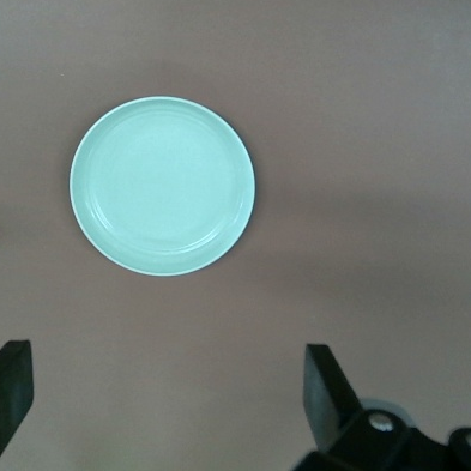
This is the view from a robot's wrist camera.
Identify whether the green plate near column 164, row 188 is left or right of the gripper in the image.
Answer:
Left, judging by the image.
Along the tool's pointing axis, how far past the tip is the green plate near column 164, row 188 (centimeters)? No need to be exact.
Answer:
Estimated 36 cm.
